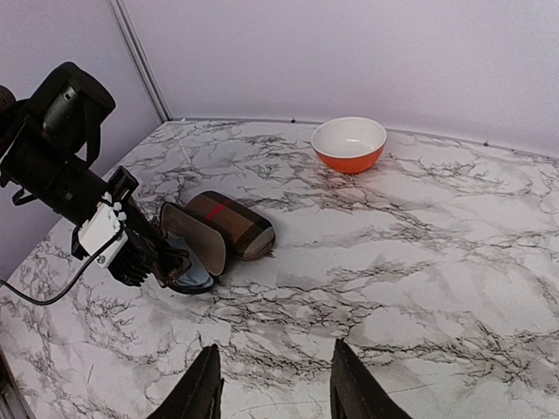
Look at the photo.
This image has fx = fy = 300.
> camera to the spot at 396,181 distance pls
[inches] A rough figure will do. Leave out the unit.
17
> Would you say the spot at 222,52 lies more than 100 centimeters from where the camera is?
nope
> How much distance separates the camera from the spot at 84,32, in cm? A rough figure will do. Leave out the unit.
59
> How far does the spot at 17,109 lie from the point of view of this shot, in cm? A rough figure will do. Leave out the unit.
20
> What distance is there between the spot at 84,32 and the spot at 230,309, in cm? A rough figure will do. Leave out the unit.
77
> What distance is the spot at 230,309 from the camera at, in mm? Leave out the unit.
338
